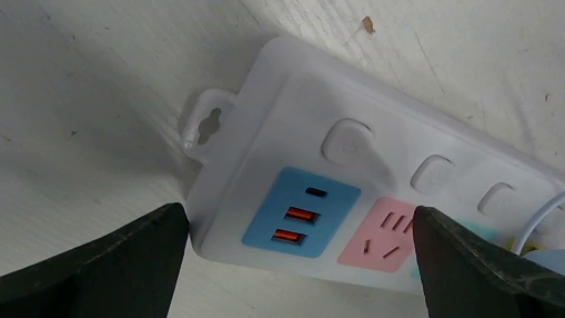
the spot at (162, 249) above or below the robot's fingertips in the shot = below
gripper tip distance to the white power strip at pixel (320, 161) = 21 mm
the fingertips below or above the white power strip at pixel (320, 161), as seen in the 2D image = below
